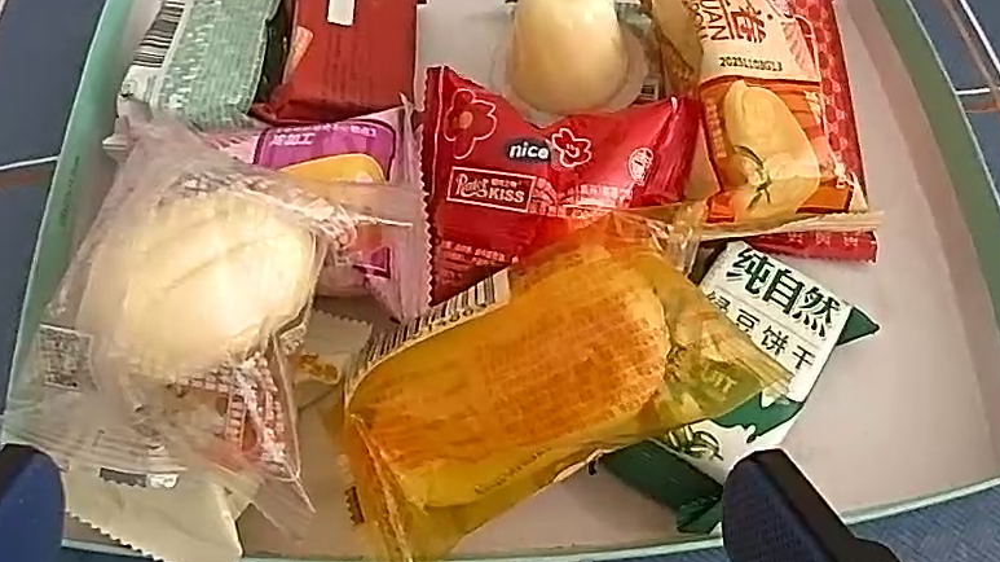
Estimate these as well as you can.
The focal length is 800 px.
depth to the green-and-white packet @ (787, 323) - 7 in
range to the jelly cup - 8 in
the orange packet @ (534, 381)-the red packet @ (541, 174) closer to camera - the orange packet
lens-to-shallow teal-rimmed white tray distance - 8 in
